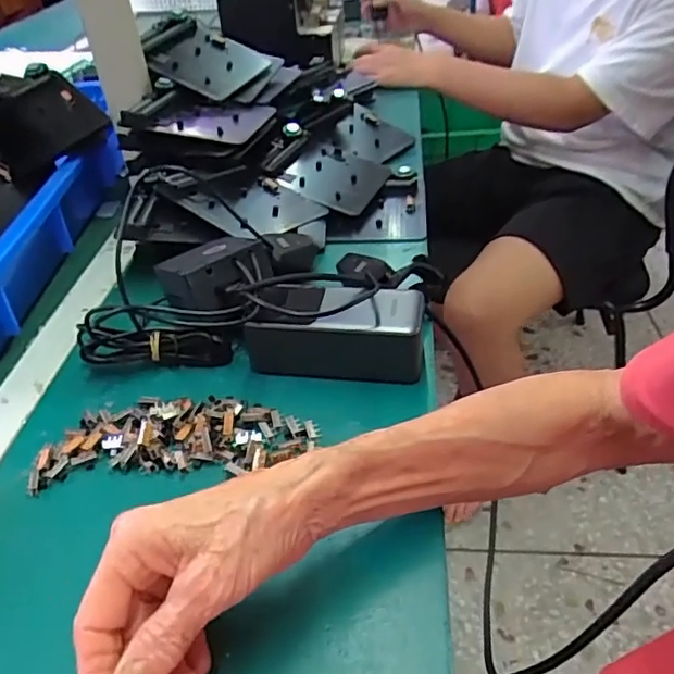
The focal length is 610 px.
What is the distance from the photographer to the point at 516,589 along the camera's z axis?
1.122m

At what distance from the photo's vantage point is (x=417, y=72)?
1012 millimetres

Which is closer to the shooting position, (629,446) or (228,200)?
(629,446)

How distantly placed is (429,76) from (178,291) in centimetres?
72.2

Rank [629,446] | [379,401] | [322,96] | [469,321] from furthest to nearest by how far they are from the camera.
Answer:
1. [469,321]
2. [322,96]
3. [379,401]
4. [629,446]

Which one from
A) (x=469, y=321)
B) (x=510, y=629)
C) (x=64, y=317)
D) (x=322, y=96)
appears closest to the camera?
(x=64, y=317)

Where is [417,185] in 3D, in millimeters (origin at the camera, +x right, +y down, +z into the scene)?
(91, -170, 684)

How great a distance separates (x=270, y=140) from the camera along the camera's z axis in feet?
2.215

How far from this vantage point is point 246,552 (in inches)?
10.37

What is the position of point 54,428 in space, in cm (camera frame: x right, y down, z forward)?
(-20.0, 6.5, 43.5)

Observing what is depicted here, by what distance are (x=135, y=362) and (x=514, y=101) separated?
0.788 meters

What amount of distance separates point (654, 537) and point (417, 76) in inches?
37.45

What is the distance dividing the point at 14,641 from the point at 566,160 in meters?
1.038

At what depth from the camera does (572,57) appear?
3.264ft

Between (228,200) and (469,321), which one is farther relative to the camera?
(469,321)

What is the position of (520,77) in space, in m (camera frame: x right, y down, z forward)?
(0.305, -0.432, 1.017)

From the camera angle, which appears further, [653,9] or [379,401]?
[653,9]

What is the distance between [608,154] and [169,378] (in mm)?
882

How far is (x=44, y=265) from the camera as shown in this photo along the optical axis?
0.617 metres

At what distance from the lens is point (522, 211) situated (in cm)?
106.0

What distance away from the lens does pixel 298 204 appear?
60.9 centimetres

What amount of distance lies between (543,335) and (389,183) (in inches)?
44.24

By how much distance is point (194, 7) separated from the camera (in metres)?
1.994
